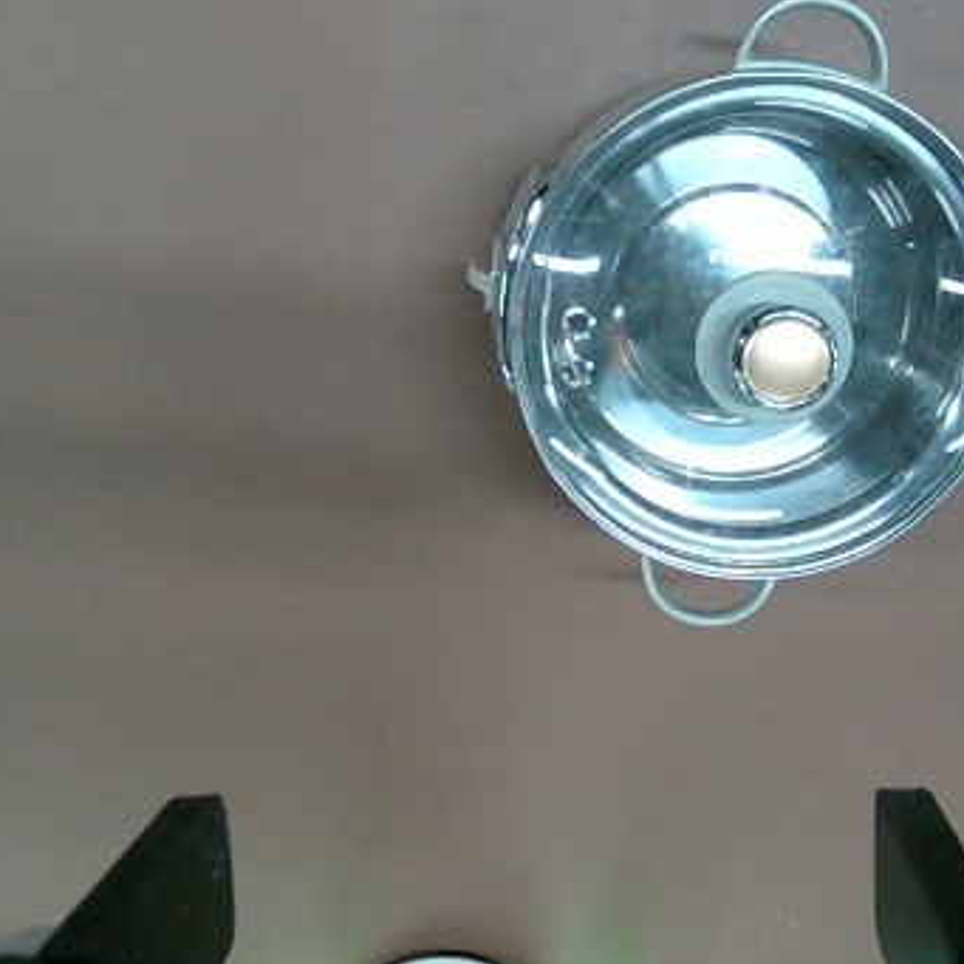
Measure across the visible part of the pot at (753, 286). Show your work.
True span ≈ 25.3 cm
Edge pixels: (623, 105), (897, 534)
Span in pixels = √((897 − 623)² + (534 − 105)²) = 509 px
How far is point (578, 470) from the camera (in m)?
0.533
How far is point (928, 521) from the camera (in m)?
0.676
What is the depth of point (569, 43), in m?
0.601
